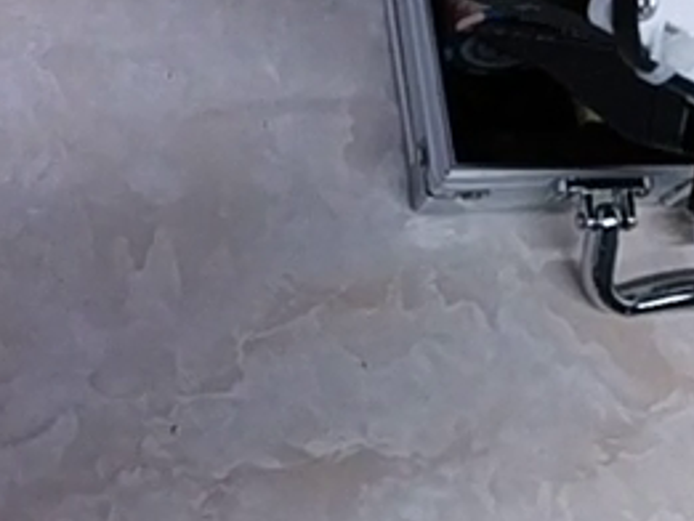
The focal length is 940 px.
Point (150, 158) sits 0.28 m from the camera.
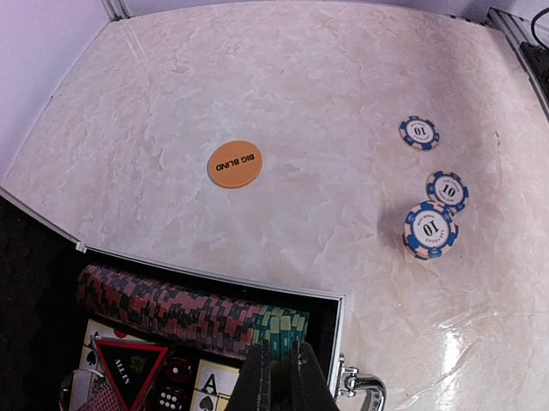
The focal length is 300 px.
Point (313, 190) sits 0.25 m from the camera.
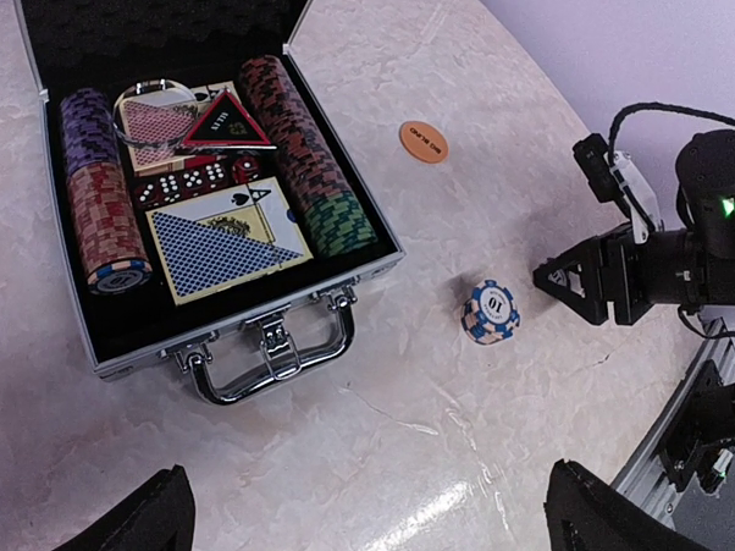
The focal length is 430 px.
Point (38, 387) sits 0.20 m from the camera.
